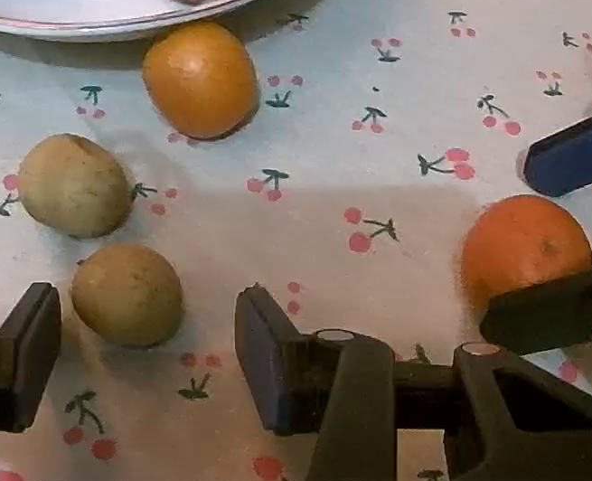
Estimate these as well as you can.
> Work out how far point 42,409 is from the camera's viewpoint. (in cm)
around 15.5 cm
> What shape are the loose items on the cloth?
Round, roughly spherical
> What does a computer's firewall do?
Filters network traffic to block unwanted connections
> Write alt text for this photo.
Dark gripper jaws hover over a patterned tablecloth with round orange and tan produce on it.
> Say which is nearer to the lens: point 243,150 or the brown fruit at 127,293.
the brown fruit at 127,293
> How far into the scene is point 472,139, counting from the camera? (in cm)
around 21.2 cm
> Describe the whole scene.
A pale tablecloth printed with small red cherries covers the surface. Two orange fruits and two tan, potato-like items rest on it, with the edge of a plate at the top left. Dark gripper parts reach in from the bottom and right.
> camera to point 344,87 distance pls
(in cm)
around 21.7 cm
